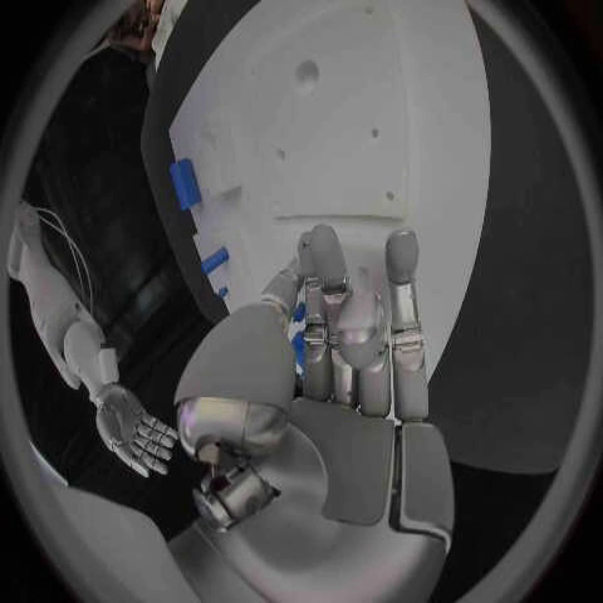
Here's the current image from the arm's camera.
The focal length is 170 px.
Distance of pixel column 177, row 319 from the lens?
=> About 1160 mm.
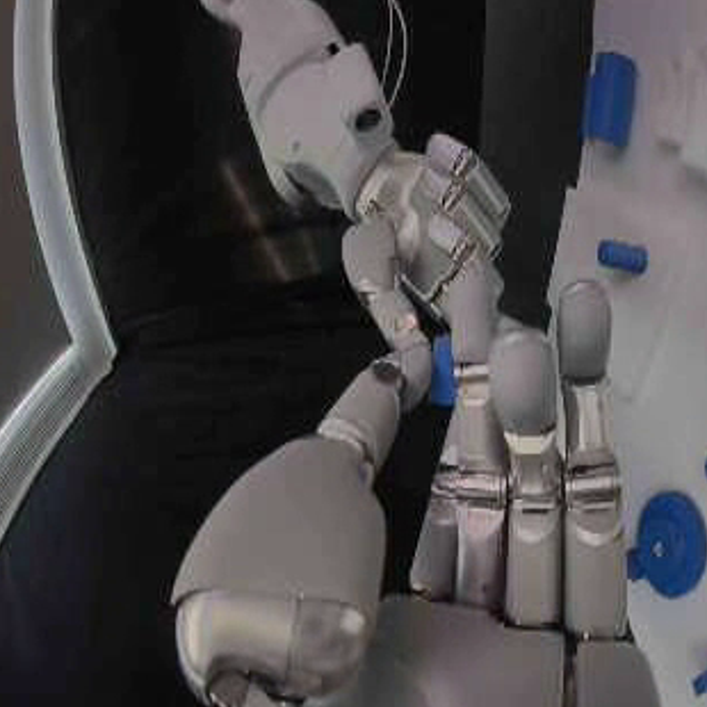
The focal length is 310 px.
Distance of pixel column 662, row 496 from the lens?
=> About 122 mm.
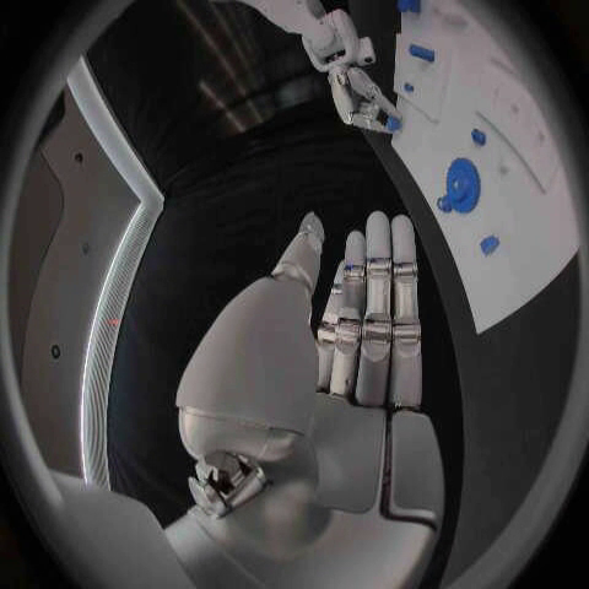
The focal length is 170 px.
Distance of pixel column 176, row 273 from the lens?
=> About 846 mm.
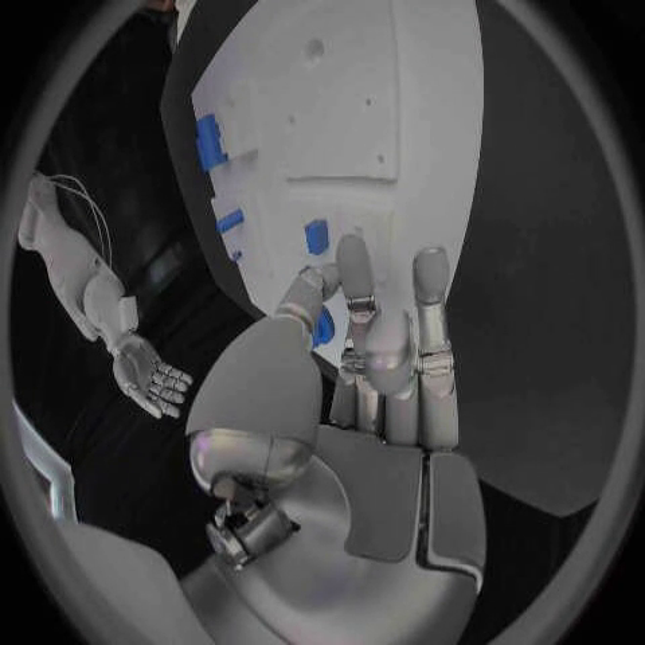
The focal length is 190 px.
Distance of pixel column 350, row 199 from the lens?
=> About 130 mm.
